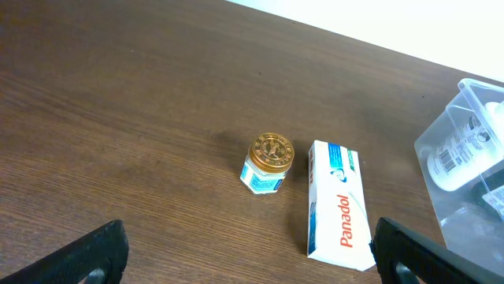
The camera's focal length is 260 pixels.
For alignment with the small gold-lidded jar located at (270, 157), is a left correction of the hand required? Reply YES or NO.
NO
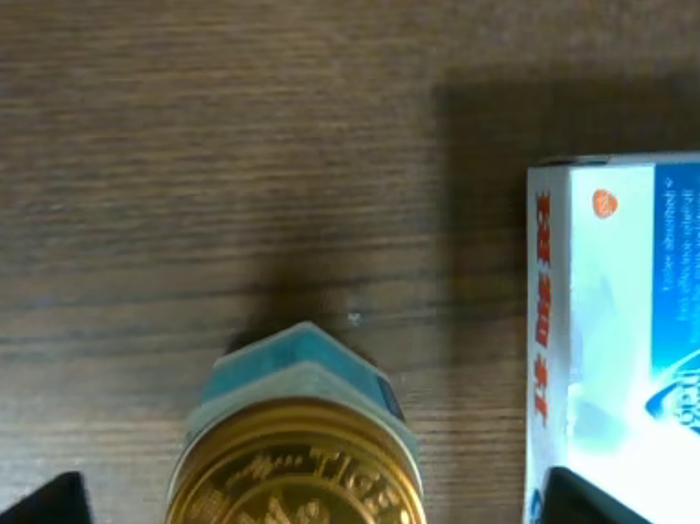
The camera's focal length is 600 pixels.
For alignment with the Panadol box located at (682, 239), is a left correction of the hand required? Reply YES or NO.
NO
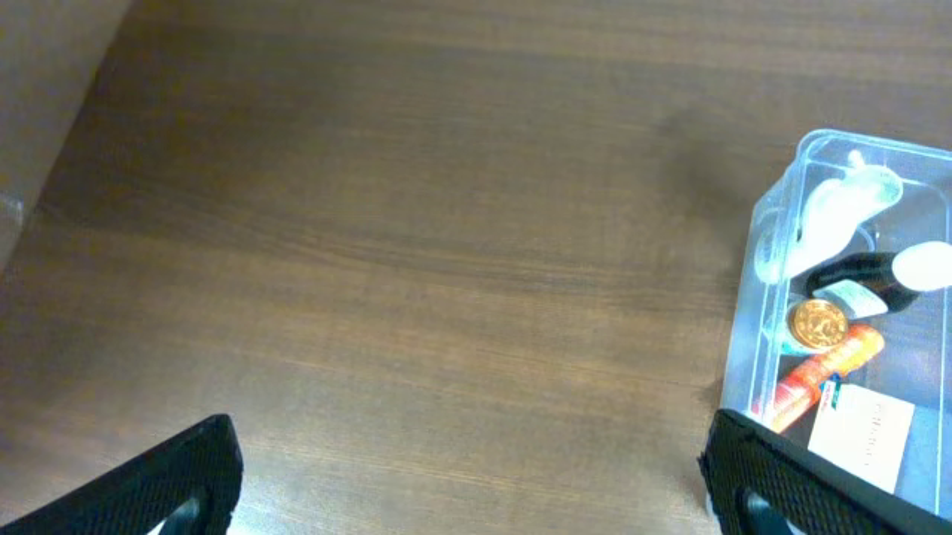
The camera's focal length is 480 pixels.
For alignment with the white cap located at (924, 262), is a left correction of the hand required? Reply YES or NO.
NO
